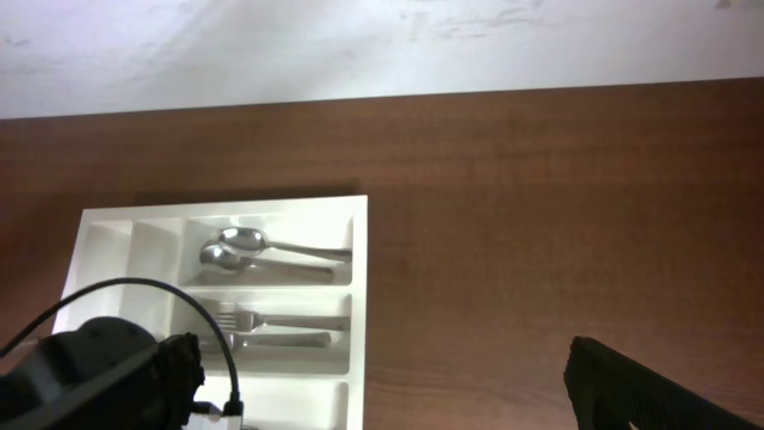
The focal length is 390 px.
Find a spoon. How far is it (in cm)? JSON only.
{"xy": [221, 260], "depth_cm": 53.3}
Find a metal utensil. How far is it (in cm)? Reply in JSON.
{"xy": [240, 321], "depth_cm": 52.1}
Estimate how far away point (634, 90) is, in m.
0.537
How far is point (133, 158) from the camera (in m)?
0.653
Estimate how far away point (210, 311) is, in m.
0.529
